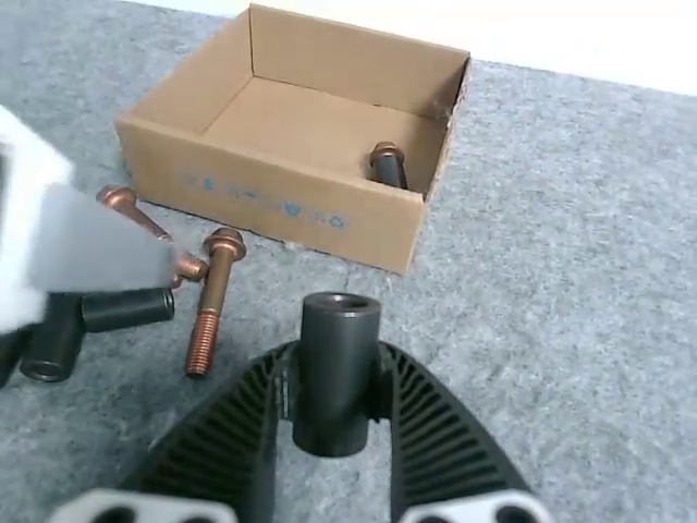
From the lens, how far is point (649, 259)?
0.27 metres

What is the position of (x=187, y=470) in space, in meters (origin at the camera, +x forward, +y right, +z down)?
(0.079, -0.028, 0.033)

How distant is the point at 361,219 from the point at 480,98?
198 millimetres

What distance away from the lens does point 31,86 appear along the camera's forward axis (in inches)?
13.10

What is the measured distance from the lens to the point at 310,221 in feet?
0.79

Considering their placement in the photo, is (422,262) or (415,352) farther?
(422,262)

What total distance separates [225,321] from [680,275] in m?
0.24

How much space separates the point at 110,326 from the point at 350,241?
0.369ft

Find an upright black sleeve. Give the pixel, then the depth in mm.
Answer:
[335, 360], 112 mm

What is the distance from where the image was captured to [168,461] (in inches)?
3.16

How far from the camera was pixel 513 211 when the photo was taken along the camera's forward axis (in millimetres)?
290

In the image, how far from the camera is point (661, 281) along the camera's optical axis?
26.2cm

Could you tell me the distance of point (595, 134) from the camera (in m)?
0.35

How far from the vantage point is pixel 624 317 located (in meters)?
0.24

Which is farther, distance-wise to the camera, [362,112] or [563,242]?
[362,112]

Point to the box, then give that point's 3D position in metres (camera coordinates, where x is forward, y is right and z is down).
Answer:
[282,196], at (0.232, -0.037, -0.031)

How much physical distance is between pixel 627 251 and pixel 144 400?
0.26 meters

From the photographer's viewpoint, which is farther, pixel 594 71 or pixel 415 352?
pixel 594 71

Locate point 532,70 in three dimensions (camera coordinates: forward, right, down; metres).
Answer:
(0.405, 0.140, -0.158)
